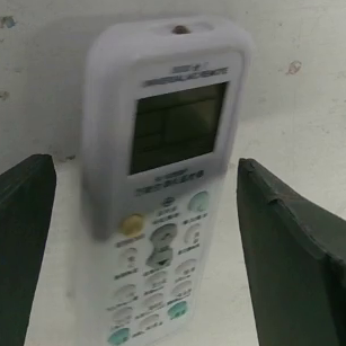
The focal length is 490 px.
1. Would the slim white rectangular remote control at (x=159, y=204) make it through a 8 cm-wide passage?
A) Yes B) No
A
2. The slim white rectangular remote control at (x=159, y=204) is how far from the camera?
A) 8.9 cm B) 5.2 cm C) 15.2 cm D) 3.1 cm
C
